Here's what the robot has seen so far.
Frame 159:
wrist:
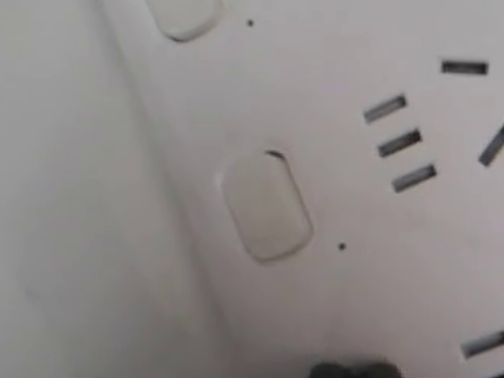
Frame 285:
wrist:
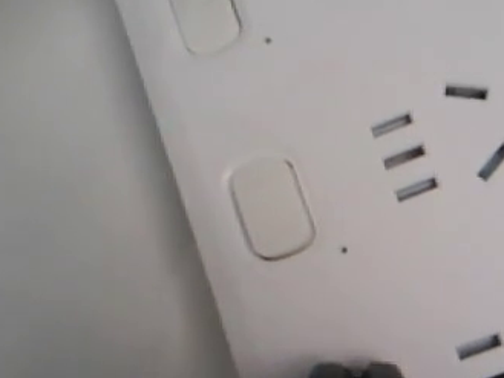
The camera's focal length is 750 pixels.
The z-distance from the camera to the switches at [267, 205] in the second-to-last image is 13.7 cm.
